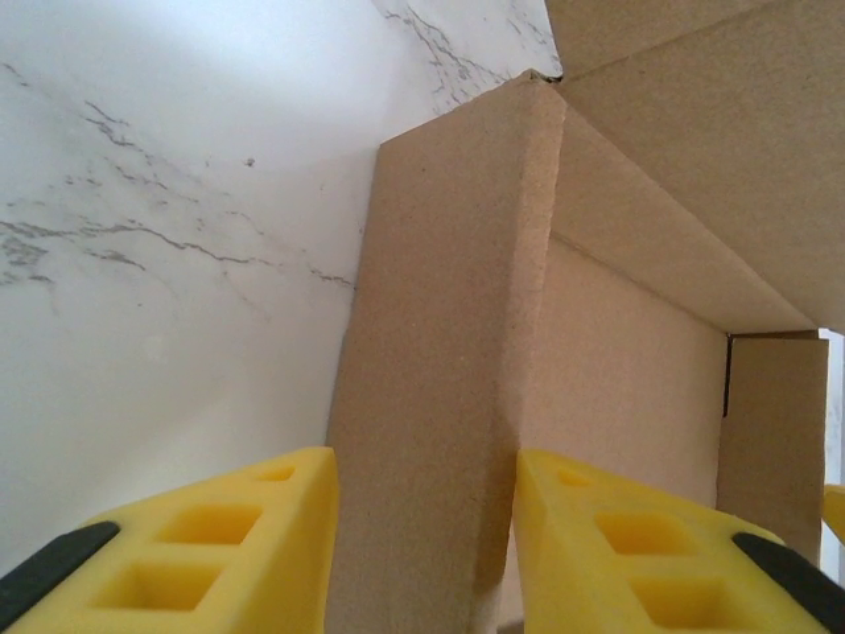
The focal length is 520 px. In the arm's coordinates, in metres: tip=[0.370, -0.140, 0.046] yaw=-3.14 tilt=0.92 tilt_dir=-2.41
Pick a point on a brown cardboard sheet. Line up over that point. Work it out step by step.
Brown cardboard sheet: at (432, 375)
Spot straight below the gripper: (316, 444)
Error right in the image ≈ 0.010 m
Error up in the image ≈ 0.018 m
Image right, in the arm's axes = (cos(yaw), sin(yaw)) = (cos(-3.14), sin(-3.14)) = (-1.000, -0.002)
Image up, in the arm's axes = (-sin(yaw), cos(yaw)) = (0.002, -1.000)
Move = error right × image right + error up × image up = 0.010 × (-1.000, -0.002) + 0.018 × (0.002, -1.000) = (-0.010, -0.018) m
Goal = tip + move = (0.370, -0.140) + (-0.010, -0.018) = (0.360, -0.158) m
Length of the move = √((-0.010)² + (-0.018)²) = 0.021 m
Lined up before the move (within 0.02 m)? 0.021 ≥ 0.02, so no
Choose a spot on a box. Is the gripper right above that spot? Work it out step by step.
Box: at (602, 276)
Spot straight below the gripper: (316, 444)
Error right in the image ≈ 0.129 m
Error up in the image ≈ 0.051 m
Image right, in the arm's axes = (cos(yaw), sin(yaw)) = (cos(-3.14), sin(-3.14)) = (-1.000, -0.002)
Image up, in the arm's axes = (-sin(yaw), cos(yaw)) = (0.002, -1.000)
Move = error right × image right + error up × image up = 0.129 × (-1.000, -0.002) + 0.051 × (0.002, -1.000) = (-0.129, -0.051) m
Goal = tip + move = (0.370, -0.140) + (-0.129, -0.051) = (0.241, -0.191) m
Length of the move = √((-0.129)² + (-0.051)²) = 0.139 m
Lined up (within 0.02 m)? 0.139 ≥ 0.02, so no
